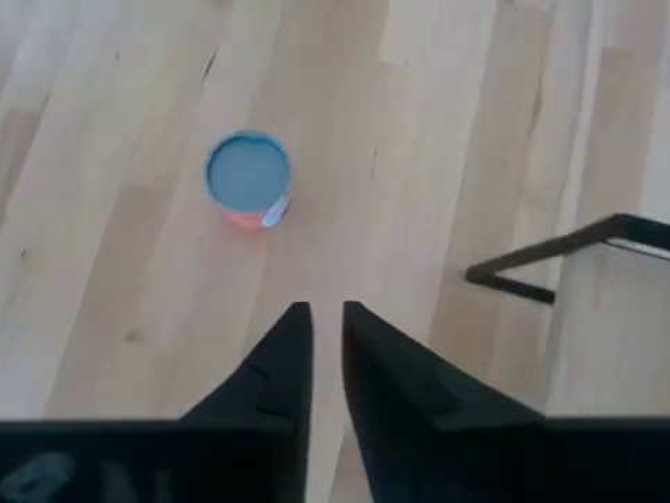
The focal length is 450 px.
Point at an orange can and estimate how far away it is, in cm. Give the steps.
Location: (247, 161)
Edge pixels: (205, 180), (289, 180)
Size in pixels = 289 - 205 = 84 px
Real size ~ 5.9 cm
Depth = focal length * real size / size in pixels = 450 * 5.9 / 84 = 31.6 cm
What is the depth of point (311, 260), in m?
0.372
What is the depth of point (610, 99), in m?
0.383
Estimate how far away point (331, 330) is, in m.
0.361
